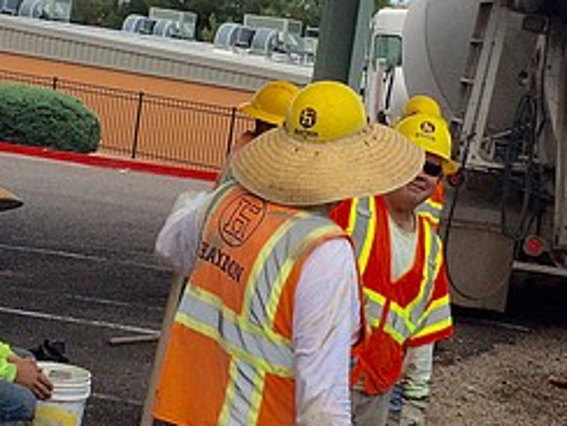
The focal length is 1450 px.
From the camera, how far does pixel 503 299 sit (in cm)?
1260

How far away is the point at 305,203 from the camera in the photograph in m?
3.93

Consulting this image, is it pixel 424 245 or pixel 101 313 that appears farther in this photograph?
pixel 101 313

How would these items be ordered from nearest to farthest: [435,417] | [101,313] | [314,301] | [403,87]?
[314,301] → [435,417] → [101,313] → [403,87]

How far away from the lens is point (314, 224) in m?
3.90

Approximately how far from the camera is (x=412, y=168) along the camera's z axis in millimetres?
4136

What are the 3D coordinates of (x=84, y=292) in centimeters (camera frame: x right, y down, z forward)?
(-171, 68, 1237)

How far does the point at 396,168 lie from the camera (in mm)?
4123

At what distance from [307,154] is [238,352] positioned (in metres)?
0.59

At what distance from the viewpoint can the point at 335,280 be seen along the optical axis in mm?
3825

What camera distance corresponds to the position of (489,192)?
1243cm

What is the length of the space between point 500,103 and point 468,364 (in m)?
2.26

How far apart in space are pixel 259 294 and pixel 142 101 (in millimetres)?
30440

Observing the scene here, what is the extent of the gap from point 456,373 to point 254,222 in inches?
286

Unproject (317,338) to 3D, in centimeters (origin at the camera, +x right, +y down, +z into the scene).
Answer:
(9, 33, 380)

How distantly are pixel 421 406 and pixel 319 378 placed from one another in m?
3.65

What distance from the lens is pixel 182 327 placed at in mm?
4060

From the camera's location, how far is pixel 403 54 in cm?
1521

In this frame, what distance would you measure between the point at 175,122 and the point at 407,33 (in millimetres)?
20278

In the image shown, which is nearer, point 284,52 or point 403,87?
point 403,87

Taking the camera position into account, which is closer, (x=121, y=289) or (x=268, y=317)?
(x=268, y=317)

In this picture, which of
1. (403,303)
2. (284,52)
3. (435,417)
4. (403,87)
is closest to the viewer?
(403,303)

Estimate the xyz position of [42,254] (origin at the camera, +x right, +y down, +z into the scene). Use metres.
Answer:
(-2.40, 0.42, 14.34)
